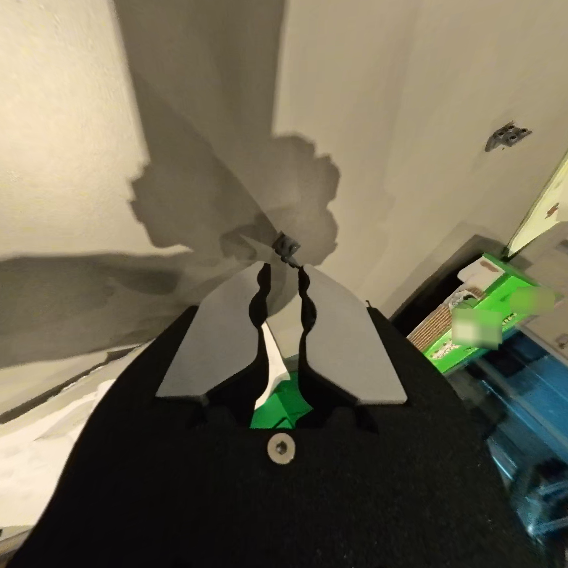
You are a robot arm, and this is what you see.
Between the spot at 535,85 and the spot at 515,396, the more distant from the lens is the spot at 515,396.
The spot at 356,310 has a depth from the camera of 9 cm.
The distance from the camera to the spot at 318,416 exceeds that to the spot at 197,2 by 16 cm.
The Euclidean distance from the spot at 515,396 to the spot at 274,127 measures 451 cm.
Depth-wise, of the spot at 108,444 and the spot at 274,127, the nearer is the spot at 108,444.
